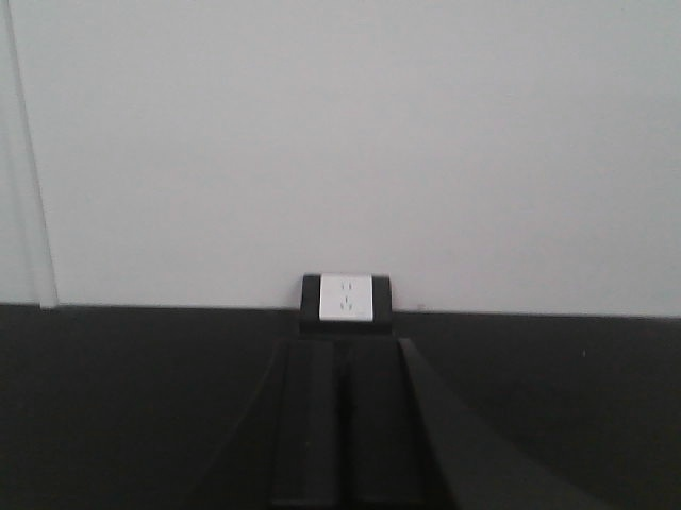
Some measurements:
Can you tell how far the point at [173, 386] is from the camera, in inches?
Estimated at 27.5 inches.

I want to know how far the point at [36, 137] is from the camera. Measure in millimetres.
Estimated at 815 millimetres.

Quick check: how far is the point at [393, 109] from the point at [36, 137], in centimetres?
I get 54.7 centimetres.

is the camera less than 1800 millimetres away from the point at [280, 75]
yes

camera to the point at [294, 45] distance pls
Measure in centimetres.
Maybe 76.9 centimetres.

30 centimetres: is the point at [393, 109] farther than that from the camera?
yes

